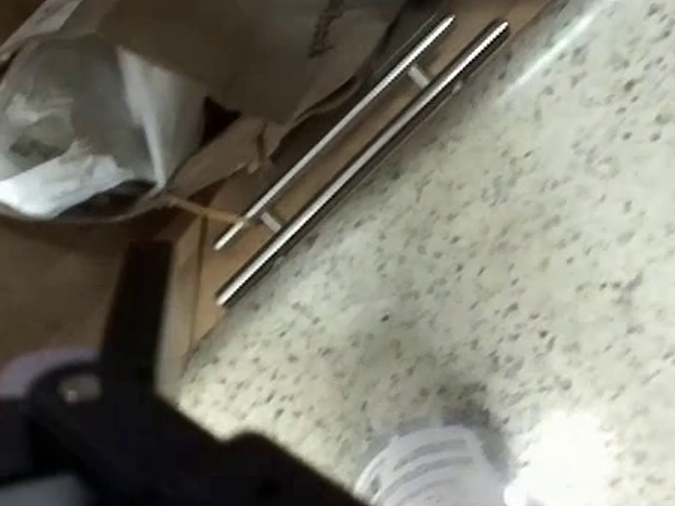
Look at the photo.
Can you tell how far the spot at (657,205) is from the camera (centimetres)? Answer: 48.8
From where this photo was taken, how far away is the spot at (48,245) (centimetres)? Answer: 131.9
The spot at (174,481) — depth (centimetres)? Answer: 9.7
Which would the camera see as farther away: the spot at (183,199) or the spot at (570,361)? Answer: spot at (183,199)
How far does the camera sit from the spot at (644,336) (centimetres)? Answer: 50.3
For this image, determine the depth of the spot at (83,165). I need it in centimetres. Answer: 81.7
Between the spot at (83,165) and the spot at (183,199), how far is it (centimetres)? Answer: 10.7
